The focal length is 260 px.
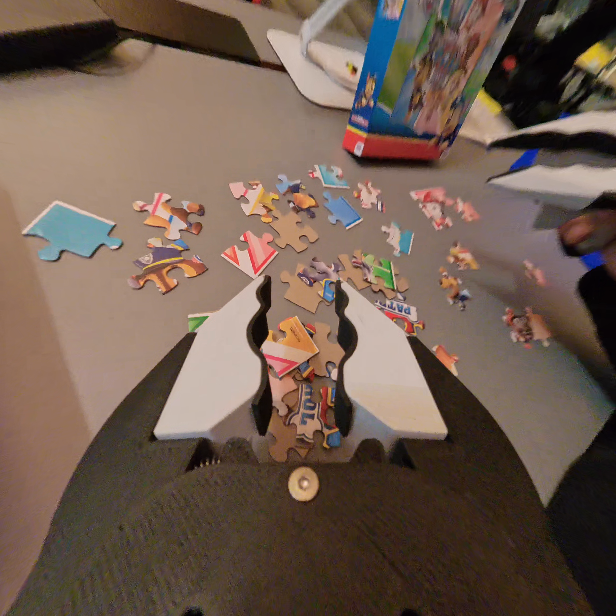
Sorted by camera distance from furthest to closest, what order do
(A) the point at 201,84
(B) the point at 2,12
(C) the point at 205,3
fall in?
(C) the point at 205,3 → (A) the point at 201,84 → (B) the point at 2,12

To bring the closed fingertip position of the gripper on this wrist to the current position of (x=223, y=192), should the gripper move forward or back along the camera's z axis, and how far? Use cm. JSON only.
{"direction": "forward", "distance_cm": 8.6}

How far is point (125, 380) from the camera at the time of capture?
15.4cm

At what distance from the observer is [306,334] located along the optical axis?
20.3 centimetres

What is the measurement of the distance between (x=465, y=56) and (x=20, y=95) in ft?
1.449

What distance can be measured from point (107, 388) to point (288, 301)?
0.131 m

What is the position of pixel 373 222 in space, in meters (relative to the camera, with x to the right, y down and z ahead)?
(0.076, -0.100, 0.301)

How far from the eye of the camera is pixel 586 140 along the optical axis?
0.634ft

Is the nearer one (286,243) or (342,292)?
(342,292)

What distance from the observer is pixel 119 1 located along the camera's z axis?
296 mm

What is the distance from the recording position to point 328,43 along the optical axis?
0.462 meters

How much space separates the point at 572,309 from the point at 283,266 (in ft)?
1.466

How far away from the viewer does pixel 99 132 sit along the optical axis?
21.7cm

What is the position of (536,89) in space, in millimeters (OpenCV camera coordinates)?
(1690, -1621, 1913)

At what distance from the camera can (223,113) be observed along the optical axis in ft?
0.934

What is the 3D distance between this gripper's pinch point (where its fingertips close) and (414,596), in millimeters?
129

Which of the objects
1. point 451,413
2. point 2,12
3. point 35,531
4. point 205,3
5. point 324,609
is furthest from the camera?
point 205,3

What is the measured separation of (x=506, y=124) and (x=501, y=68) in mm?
2003

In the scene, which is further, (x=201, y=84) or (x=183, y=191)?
(x=201, y=84)

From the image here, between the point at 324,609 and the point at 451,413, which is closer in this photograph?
the point at 324,609

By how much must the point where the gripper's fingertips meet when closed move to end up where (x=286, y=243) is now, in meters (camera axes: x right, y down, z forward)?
(-0.020, -0.045, 0.088)

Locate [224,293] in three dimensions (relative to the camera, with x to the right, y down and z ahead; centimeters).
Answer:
(-6.4, -1.1, 19.9)

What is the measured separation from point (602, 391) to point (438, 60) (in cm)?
44.6

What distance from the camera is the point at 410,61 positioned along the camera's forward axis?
0.898 ft

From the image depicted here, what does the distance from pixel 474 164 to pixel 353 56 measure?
0.295m

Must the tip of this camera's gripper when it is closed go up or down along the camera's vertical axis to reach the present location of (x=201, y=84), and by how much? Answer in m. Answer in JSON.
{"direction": "up", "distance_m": 0.237}

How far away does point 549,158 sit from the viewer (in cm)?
21.5
